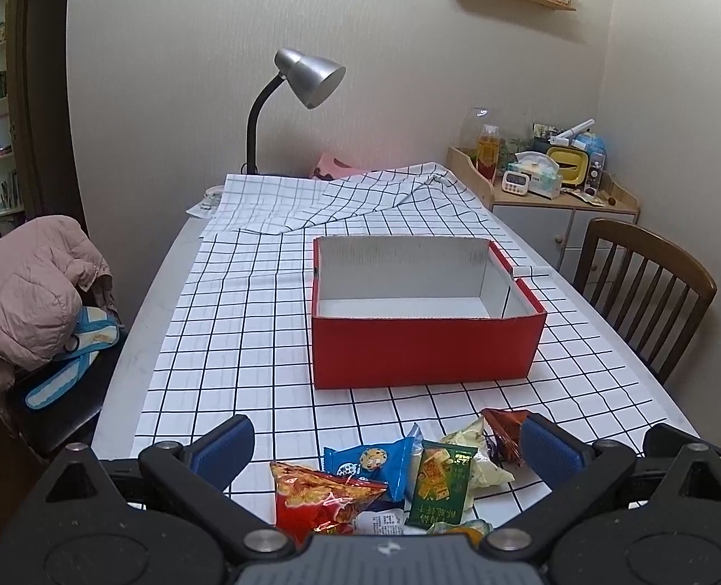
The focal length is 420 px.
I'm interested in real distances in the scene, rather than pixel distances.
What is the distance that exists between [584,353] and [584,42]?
1.27 m

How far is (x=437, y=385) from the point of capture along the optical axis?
1.667 feet

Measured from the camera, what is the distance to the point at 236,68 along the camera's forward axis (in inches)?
42.43

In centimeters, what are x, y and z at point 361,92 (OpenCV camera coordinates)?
(-0.6, -62.4, 118.6)

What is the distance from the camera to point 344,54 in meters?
1.11

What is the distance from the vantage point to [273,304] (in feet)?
2.14

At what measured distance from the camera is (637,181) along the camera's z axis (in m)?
1.16

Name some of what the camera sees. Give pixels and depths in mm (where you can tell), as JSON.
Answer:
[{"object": "pink jacket", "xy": [21, 305]}, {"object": "grey desk lamp", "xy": [304, 83], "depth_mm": 904}, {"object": "pale packet", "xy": [476, 449], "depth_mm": 360}, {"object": "green packet", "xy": [440, 482], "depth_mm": 346}, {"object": "red packet", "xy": [318, 499], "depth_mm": 285}, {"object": "blue packet", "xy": [373, 460], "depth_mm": 353}]

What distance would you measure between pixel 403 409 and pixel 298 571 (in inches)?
17.13

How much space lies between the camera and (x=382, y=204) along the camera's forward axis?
3.454 feet

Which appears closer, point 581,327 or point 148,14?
point 581,327

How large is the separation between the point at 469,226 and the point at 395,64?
0.61 metres

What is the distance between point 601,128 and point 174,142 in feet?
4.93

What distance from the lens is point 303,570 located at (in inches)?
1.99

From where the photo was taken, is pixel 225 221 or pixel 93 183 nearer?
pixel 225 221

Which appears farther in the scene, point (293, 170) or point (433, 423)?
point (293, 170)

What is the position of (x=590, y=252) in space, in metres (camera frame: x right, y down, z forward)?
(0.700, -0.134, 1.127)

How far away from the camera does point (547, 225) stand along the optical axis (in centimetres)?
113.9
